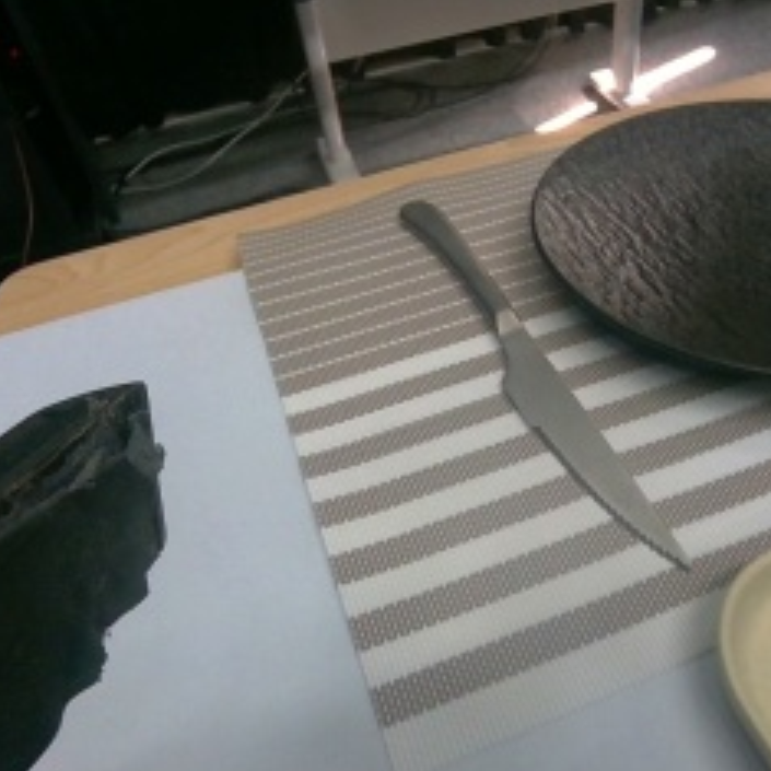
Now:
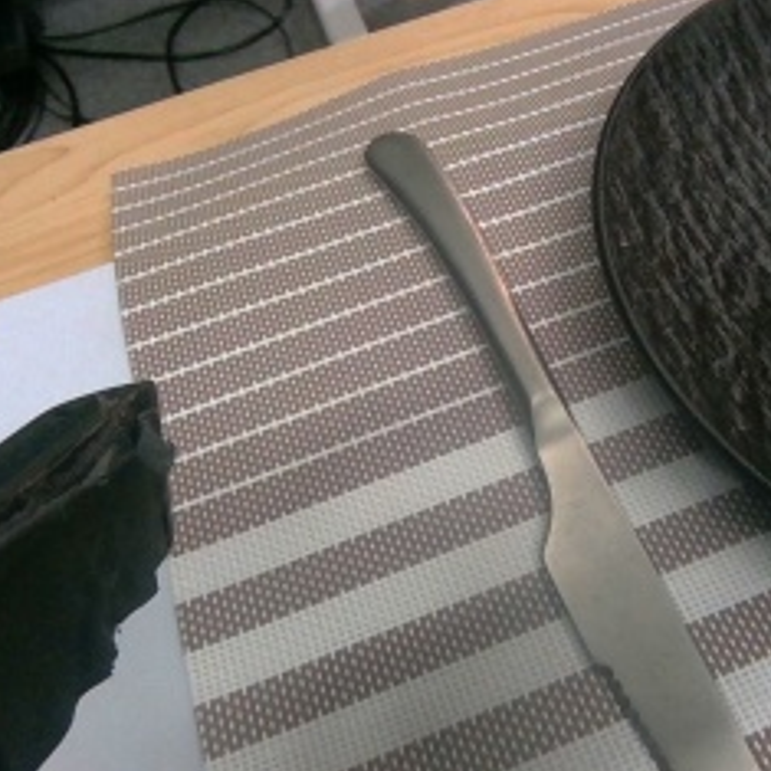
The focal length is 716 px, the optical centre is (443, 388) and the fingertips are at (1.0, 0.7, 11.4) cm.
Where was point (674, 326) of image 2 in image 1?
[581, 266]
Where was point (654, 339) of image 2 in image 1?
[572, 275]
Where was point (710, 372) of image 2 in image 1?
[606, 288]
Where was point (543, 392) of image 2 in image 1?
[506, 314]
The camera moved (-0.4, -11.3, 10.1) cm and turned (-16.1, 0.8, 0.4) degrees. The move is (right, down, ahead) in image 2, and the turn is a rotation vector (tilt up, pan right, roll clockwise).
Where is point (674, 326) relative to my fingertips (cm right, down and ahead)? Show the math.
Same point in image 1: (581, 266)
Lens distortion: small
Without the rotation = (581, 266) rotated by (16.1, -0.8, -0.4) degrees = (581, 42)
Parallax in y = 42 - 326 = -284 px
Pixels from centre = 42 - 388 = -346 px
Depth = (focal length * move down - pixels from centre * move ahead) / parallax = (716 * (-11.3) - (-346) * 10.1) / (-284) = (-8090.8 - (-3494.6)) / (-284) = -4596.2 / (-284) = 16.2 cm
Right of the camera = (x - centre x) * depth / focal length = (674 - 443) * 16.2 / 716 = 5.2 cm
Down from the camera = (y - centre y) * depth / focal length = (326 - 388) * 16.2 / 716 = -1.4 cm
From the fingertips = (right, down, depth) - fingertips = (5.2, -1.4, 16.2) - (1.0, 0.7, 11.4) = (4.2, -2.1, 4.8) cm
Is that point where the fingertips would close? no
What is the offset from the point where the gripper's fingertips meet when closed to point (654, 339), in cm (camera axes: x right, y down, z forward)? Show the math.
Same point in image 1: (572, 275)
Lens distortion: small
Without the rotation = (572, 275) rotated by (16.1, -0.8, -0.4) degrees = (571, 53)
Parallax in y = 53 - 339 = -286 px
Pixels from centre = 53 - 388 = -335 px
Depth = (focal length * move down - pixels from centre * move ahead) / parallax = (716 * (-11.3) - (-335) * 10.1) / (-286) = (-8090.8 - (-3383.5)) / (-286) = -4707.3 / (-286) = 16.5 cm
Right of the camera = (x - centre x) * depth / focal length = (654 - 443) * 16.5 / 716 = 4.9 cm
Down from the camera = (y - centre y) * depth / focal length = (339 - 388) * 16.5 / 716 = -1.1 cm
From the fingertips = (right, down, depth) - fingertips = (4.9, -1.1, 16.5) - (1.0, 0.7, 11.4) = (3.9, -1.8, 5.1) cm
Is that point where the fingertips would close? no
